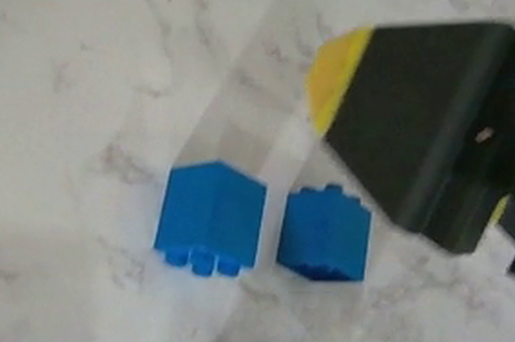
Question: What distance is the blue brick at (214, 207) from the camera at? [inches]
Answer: about 11.6 inches

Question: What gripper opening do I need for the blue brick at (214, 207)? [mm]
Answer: about 43 millimeters

